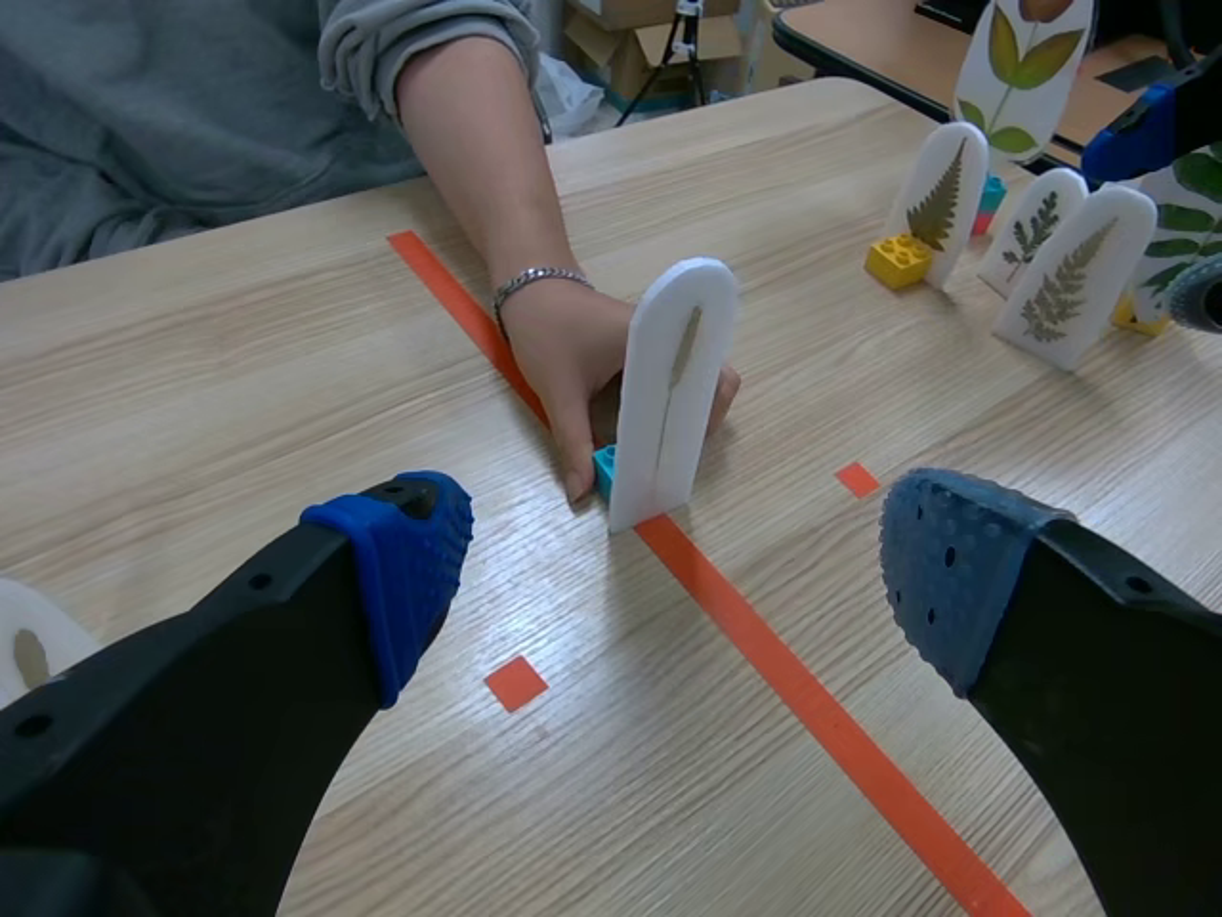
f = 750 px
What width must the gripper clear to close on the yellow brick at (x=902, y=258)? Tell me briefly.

Approximately 1.6 inches.

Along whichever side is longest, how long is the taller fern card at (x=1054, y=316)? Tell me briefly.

close to 4.3 inches

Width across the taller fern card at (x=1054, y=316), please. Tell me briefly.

The taller fern card at (x=1054, y=316): about 2.1 inches.

